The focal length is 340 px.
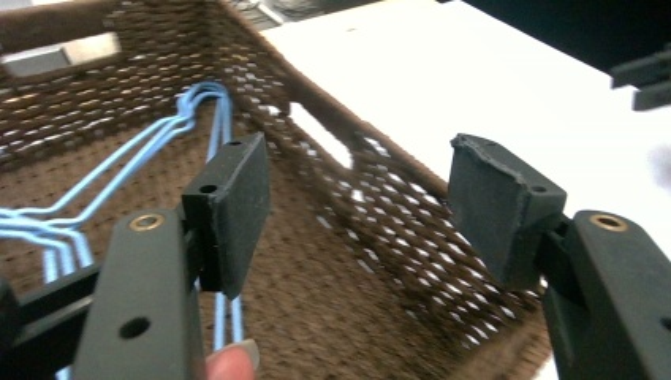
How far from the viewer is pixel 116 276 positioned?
6.0 cm

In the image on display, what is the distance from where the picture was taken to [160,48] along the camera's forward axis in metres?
0.327

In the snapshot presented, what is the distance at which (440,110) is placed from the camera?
16.93 inches

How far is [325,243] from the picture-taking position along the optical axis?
284mm

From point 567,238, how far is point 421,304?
0.616 feet

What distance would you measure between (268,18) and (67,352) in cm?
207.3

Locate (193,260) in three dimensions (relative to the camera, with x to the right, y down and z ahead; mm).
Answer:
(-31, 16, 76)

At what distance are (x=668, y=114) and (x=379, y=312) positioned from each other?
0.530m

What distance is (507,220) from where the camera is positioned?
0.082 meters

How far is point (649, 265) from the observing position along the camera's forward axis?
60 mm

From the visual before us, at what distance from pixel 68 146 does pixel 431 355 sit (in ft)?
1.181

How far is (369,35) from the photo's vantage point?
540 millimetres

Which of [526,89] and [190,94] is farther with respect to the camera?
[526,89]

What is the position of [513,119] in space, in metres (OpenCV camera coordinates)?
(0.230, -0.089, 0.436)

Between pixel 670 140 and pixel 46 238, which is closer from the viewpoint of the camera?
pixel 46 238

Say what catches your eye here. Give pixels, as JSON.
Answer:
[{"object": "blue hangers", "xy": [208, 111]}]

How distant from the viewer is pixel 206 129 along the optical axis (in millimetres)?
353

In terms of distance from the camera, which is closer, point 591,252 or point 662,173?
point 591,252
